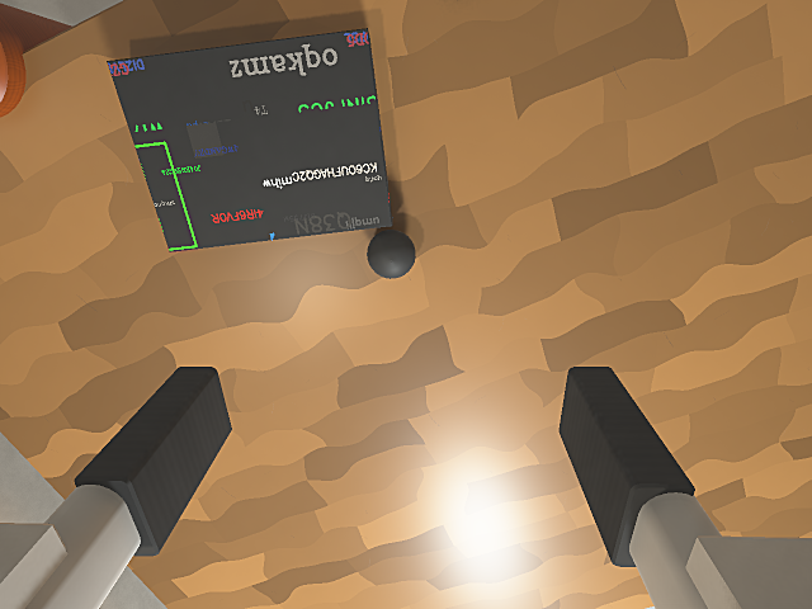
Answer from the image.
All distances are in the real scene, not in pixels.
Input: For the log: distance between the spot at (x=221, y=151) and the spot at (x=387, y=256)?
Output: ~15.1 cm
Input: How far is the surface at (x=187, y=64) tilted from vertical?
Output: ~90 degrees
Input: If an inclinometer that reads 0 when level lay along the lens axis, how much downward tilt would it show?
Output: ~68 degrees
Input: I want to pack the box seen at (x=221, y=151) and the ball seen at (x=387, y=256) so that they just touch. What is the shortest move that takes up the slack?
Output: ~0.5 cm
